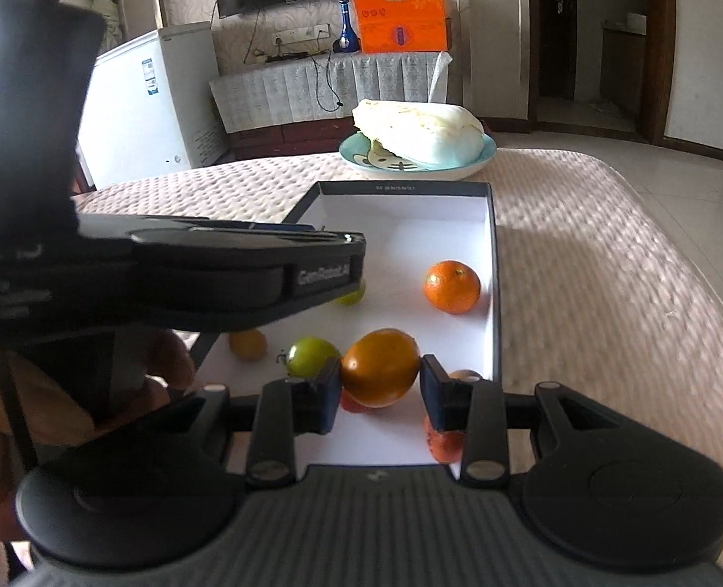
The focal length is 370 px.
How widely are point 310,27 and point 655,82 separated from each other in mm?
2251

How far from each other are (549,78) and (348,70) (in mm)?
2150

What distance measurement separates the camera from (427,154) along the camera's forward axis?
0.406m

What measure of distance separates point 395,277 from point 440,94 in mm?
1543

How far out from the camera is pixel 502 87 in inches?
69.14

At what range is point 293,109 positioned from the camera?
1686 millimetres

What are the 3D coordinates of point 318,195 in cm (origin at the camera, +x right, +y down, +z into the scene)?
(-4.4, -9.9, 36.5)

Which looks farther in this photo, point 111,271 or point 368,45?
point 368,45

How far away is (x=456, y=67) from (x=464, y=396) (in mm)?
2110

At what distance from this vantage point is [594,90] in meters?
2.501

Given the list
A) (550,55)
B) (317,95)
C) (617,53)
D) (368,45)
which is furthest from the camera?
(550,55)

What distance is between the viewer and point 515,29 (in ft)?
4.929

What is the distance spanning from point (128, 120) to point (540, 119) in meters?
2.485

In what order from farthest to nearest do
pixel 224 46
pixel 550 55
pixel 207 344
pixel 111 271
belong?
1. pixel 550 55
2. pixel 224 46
3. pixel 207 344
4. pixel 111 271

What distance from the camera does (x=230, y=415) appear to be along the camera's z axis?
8.5 cm

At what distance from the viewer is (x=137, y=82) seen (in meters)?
1.403

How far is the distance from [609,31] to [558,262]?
11.143ft

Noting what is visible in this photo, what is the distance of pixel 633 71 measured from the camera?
184.6 cm

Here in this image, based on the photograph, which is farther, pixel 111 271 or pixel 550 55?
pixel 550 55

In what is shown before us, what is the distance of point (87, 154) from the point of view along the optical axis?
5.550ft

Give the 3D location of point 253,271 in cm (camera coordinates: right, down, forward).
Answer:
(-2.6, -0.5, 8.5)

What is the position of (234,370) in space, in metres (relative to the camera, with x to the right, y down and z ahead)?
(-0.088, 0.054, 0.242)

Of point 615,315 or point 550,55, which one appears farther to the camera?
point 550,55
